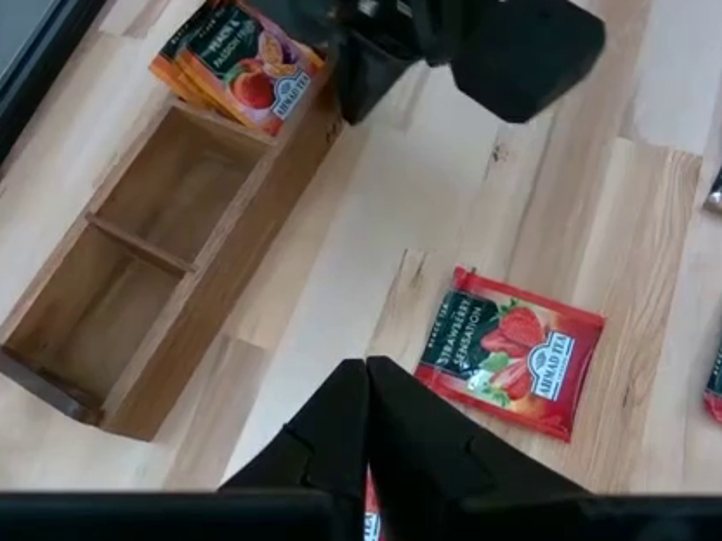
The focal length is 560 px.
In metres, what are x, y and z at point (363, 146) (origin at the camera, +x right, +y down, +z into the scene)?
(0.001, -0.073, 0.334)

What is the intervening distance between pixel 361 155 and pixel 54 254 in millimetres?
176

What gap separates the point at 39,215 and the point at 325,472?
34.4cm

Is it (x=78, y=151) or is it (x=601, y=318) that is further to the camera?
(x=78, y=151)

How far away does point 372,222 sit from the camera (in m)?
0.314

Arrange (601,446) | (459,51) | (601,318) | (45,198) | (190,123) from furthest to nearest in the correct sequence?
(45,198)
(190,123)
(601,318)
(601,446)
(459,51)

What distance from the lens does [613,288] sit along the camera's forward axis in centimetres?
28.8

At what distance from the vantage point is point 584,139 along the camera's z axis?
1.058ft

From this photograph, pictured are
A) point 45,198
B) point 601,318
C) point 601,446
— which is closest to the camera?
point 601,446

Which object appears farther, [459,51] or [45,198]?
[45,198]

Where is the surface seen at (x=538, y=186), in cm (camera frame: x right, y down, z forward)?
(9.5, -4.5, 31.4)

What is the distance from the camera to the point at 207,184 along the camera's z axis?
322 millimetres

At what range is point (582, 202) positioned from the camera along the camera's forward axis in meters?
0.308

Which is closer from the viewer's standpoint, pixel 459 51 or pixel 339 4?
pixel 339 4

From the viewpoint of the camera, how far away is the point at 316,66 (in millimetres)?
313

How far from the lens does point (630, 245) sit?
296 millimetres

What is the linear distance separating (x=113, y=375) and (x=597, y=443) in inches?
9.50

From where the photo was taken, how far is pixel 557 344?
276 millimetres

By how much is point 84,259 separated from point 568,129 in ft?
0.896

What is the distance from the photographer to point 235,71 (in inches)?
11.61

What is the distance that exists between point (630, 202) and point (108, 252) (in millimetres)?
279

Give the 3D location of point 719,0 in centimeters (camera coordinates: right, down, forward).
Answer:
(21.0, -15.8, 35.0)

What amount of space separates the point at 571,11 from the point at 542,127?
10.3cm
